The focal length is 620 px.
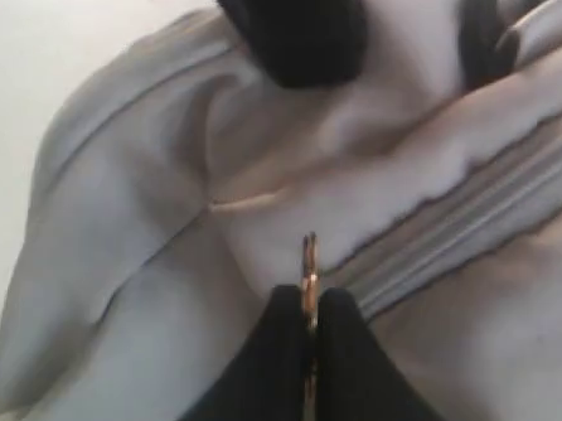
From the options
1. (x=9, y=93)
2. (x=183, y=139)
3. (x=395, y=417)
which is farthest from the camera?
(x=9, y=93)

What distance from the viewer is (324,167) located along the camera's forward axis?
14.8cm

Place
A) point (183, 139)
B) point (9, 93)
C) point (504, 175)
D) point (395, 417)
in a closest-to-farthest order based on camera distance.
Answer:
point (395, 417) < point (504, 175) < point (183, 139) < point (9, 93)

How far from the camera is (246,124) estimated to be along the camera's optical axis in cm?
16.4

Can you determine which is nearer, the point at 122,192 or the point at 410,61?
the point at 410,61

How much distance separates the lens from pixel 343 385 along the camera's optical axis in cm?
8.5

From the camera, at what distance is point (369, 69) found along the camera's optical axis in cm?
14.8

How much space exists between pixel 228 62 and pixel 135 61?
25mm

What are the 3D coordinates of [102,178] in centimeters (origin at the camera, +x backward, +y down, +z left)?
(-17.3, -0.9, 4.9)

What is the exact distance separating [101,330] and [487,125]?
11.9 cm

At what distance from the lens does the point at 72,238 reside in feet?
0.580

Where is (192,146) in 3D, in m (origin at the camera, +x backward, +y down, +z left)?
(-0.173, -0.018, 0.025)

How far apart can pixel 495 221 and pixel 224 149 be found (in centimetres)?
7.1

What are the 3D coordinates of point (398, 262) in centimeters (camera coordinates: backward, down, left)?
(-14.4, 1.2, -2.7)

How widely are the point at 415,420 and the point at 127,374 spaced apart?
123 millimetres

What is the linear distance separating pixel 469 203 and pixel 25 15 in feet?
1.100

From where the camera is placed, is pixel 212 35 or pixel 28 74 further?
pixel 28 74

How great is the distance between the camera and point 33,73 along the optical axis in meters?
0.364

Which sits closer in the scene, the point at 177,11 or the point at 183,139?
the point at 183,139

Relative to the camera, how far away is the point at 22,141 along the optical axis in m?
0.342

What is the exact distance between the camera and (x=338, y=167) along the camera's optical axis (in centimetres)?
14.6

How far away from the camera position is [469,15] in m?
0.147

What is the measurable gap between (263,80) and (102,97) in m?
0.043
